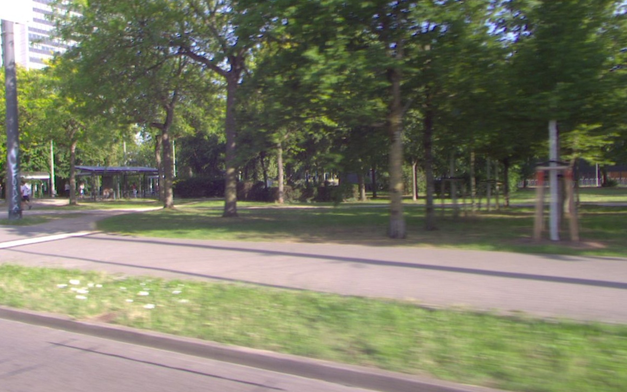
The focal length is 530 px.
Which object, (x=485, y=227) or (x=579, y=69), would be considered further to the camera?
(x=485, y=227)

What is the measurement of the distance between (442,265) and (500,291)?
1.73 metres

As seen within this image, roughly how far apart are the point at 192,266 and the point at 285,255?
1.73 meters

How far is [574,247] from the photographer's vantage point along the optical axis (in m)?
10.1

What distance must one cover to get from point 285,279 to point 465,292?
237 cm

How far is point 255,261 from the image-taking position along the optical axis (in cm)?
904

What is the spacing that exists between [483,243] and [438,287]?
14.9ft

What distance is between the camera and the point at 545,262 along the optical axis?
8.49m

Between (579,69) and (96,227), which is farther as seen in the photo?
(96,227)

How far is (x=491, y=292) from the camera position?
260 inches

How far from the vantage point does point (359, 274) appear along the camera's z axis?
782cm

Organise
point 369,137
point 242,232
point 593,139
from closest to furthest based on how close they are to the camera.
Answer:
point 242,232 → point 369,137 → point 593,139

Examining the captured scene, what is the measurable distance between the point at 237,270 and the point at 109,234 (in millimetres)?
7356

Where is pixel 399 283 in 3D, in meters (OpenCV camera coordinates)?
(1.11, 1.11, 7.15)

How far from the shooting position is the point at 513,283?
7088mm

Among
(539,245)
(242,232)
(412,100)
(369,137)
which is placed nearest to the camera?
(539,245)

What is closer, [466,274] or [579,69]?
[466,274]

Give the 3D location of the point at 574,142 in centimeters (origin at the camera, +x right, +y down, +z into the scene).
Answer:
(851, -171, 1853)

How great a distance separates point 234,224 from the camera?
16979mm

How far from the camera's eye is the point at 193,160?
62.5 metres

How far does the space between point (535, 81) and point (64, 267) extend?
913 cm

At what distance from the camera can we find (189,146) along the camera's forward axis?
6043 centimetres

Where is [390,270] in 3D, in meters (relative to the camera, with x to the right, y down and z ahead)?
(1.11, 1.06, 8.02)
